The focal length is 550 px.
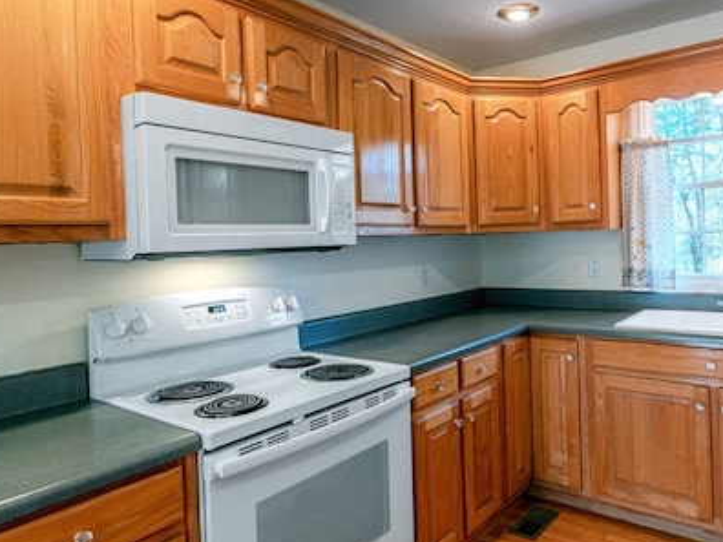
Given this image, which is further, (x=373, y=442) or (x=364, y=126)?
(x=364, y=126)

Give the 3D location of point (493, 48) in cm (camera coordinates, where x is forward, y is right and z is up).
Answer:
(298, 74, 123)

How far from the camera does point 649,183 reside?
264 cm

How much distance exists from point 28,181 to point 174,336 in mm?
629

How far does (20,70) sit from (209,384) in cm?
96

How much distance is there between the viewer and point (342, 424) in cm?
161

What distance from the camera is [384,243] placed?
276cm

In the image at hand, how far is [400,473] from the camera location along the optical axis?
1.84 m

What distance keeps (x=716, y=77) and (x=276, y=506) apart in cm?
242

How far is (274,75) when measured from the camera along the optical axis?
188 cm

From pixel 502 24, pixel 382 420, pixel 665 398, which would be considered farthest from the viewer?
pixel 502 24

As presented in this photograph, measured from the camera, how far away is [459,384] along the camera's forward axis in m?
2.18

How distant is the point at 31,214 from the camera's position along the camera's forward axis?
4.64 feet

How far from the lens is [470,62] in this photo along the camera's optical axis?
129 inches

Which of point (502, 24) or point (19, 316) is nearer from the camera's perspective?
point (19, 316)

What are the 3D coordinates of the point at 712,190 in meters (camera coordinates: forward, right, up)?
(2.55, 1.76, 0.40)

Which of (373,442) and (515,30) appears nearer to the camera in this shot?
(373,442)

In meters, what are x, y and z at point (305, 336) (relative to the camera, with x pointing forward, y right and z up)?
(2.32, -0.21, -0.27)

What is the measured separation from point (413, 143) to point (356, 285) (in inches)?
27.5

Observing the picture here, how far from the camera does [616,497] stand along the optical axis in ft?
7.69

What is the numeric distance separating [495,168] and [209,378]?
1.71 meters

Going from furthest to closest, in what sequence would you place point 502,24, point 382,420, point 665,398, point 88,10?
point 502,24 → point 665,398 → point 382,420 → point 88,10

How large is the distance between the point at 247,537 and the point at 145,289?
0.87m
